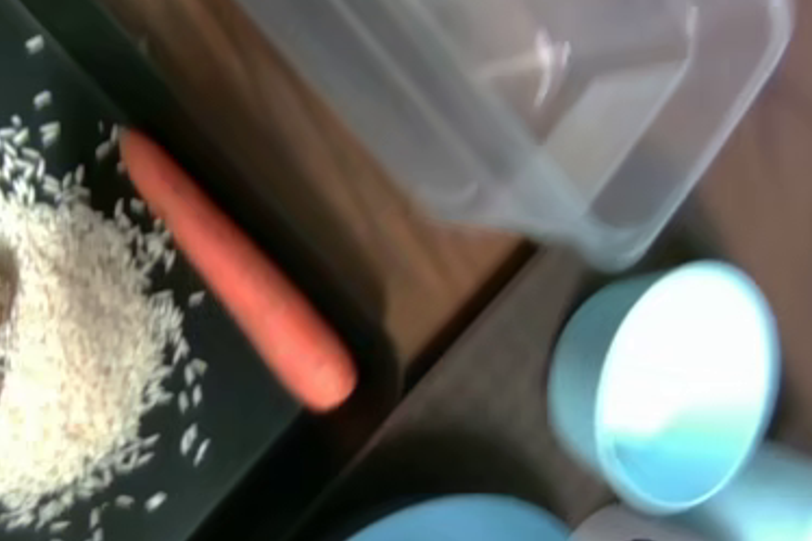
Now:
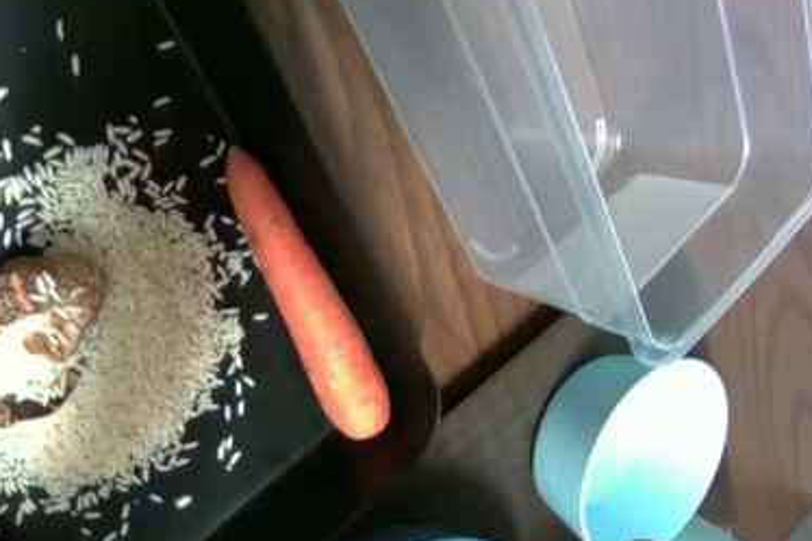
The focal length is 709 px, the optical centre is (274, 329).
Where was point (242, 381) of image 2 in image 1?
[192, 366]
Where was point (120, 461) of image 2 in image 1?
[74, 464]
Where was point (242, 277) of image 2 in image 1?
[166, 258]
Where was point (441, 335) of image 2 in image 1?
[409, 289]
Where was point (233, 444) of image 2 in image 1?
[197, 433]
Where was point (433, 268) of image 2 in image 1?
[381, 220]
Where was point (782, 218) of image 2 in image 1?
[743, 81]
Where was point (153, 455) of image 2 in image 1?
[111, 454]
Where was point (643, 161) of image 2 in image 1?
[598, 65]
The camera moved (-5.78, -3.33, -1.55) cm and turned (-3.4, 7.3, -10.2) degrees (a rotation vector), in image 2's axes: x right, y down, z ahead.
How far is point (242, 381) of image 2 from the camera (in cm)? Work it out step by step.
Same point in image 1: (192, 366)
Lens distortion: small
Corrected for the turn = (192, 366) rotated by (3.4, -7.3, 10.2) degrees = (97, 301)
Disparity in x = 97 - 242 = -145 px
Pixels from centre = 97 - 274 = -177 px
Depth = (focal length * move right - pixels from centre * move ahead) / disparity = (709 * (-5.78) - (-177) * (-1.55)) / (-145) = (-4098.02 - 274.35) / (-145) = -4372.37 / (-145) = 30.2 cm
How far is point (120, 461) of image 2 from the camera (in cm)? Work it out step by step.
Same point in image 1: (74, 464)
Lens distortion: small
Corrected for the turn = (74, 464) rotated by (3.4, -7.3, 10.2) degrees = (-43, 379)
Disparity in x = -43 - 120 = -163 px
Pixels from centre = -43 - 274 = -317 px
Depth = (focal length * move right - pixels from centre * move ahead) / disparity = (709 * (-5.78) - (-317) * (-1.55)) / (-163) = (-4098.02 - 491.35) / (-163) = -4589.37 / (-163) = 28.2 cm
